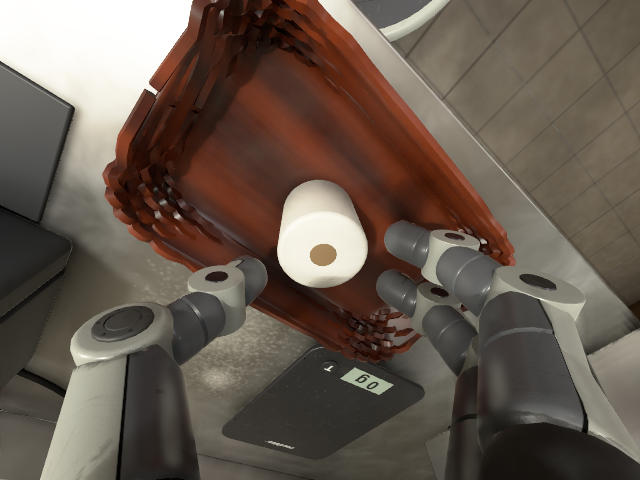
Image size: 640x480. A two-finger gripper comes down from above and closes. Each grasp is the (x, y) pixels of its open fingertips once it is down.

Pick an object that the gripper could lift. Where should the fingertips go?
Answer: [[265, 234], [376, 221]]

